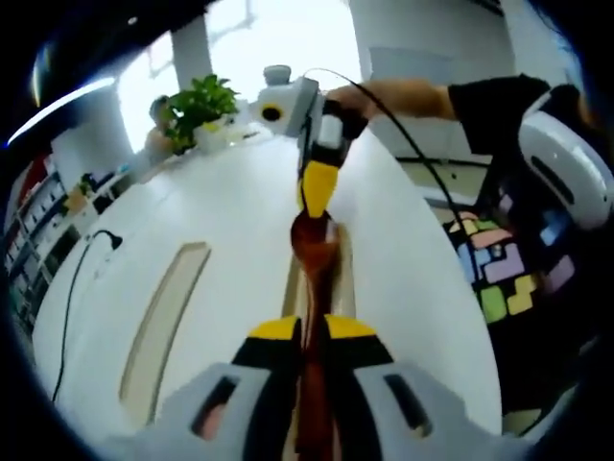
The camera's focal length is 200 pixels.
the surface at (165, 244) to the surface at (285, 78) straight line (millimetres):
303
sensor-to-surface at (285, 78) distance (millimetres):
191
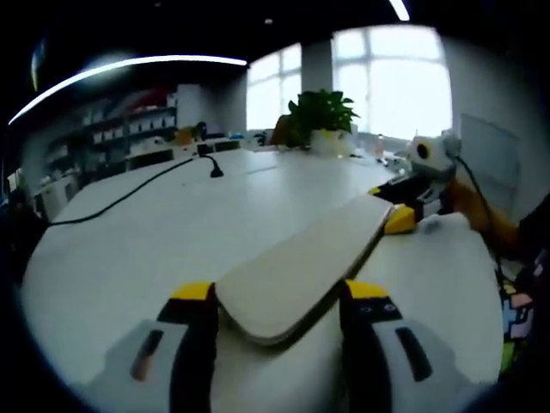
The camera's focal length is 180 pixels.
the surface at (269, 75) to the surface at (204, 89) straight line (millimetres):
2231
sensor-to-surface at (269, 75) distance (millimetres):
3042
